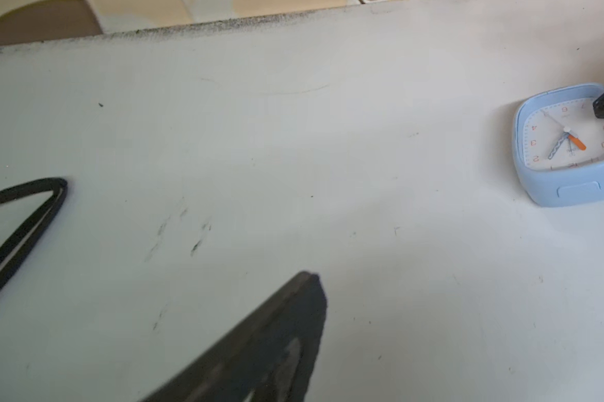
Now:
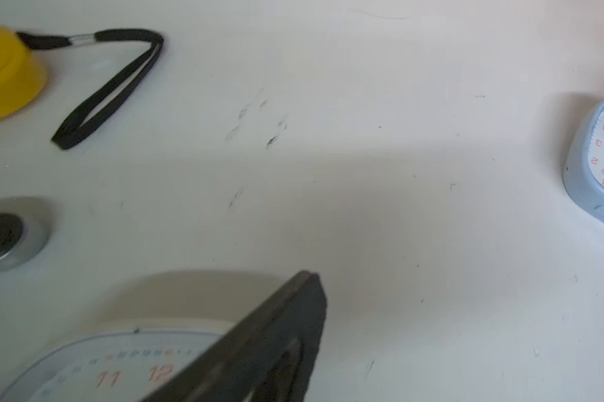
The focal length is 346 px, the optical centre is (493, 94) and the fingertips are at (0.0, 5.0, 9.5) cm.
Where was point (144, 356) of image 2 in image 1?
out of view
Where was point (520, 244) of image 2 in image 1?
[482, 260]
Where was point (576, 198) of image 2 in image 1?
[530, 195]
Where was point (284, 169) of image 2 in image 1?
[214, 268]
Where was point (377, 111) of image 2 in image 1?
[307, 182]
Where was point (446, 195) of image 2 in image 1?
[392, 240]
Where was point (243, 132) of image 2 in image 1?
[164, 247]
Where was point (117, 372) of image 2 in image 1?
out of view
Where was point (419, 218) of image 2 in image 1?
[367, 273]
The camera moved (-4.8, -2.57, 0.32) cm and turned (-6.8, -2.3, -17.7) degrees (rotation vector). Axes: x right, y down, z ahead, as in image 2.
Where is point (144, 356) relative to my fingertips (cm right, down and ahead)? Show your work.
Same point in image 1: out of view, so can't triangulate
Depth by eye ~ 14.2 cm
Right of the camera ~ -14.4 cm
Down from the camera ~ 10.1 cm
From the fingertips = (right, down, depth) - fingertips = (-14.4, 10.1, 14.2) - (0.0, 5.0, 9.5) = (-14.4, 5.1, 4.7) cm
Between the fingers? no
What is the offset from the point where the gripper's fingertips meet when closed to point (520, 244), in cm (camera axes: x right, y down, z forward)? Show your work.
Same point in image 1: (482, 260)
Lens distortion: small
With the camera's turn undone = (482, 260) rotated by (6.8, 2.3, 17.7) degrees = (454, 204)
Parallax in x = 454 - 520 = -66 px
Pixels from centre = 454 - 493 = -39 px
Depth = (focal length * move right - pixels from centre * move ahead) / parallax = (346 * (-4.8) - (-39) * 0.32) / (-66) = (-1660.8 - (-12.48)) / (-66) = -1648.32 / (-66) = 25.0 cm
Right of the camera ~ 1.9 cm
Down from the camera ~ 10.1 cm
From the fingertips = (right, down, depth) - fingertips = (1.9, 10.1, 25.0) - (0.0, 5.0, 9.5) = (1.9, 5.1, 15.5) cm
Between the fingers? no
